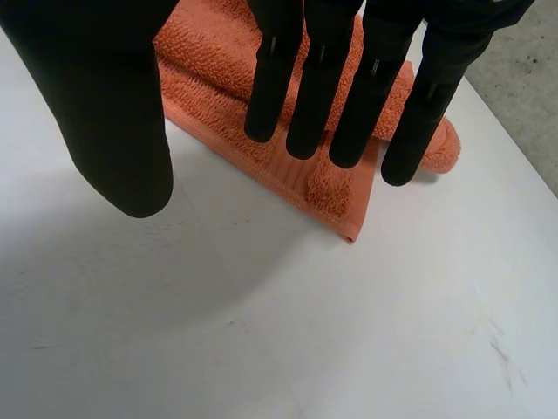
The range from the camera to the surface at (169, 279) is 0.14m.
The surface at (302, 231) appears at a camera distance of 0.18m.
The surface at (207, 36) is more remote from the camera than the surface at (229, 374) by 0.05m.
